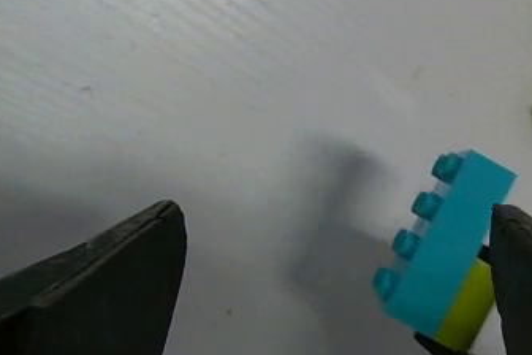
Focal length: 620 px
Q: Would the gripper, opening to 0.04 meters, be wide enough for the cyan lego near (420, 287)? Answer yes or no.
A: yes
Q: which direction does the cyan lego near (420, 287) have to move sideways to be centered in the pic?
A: left
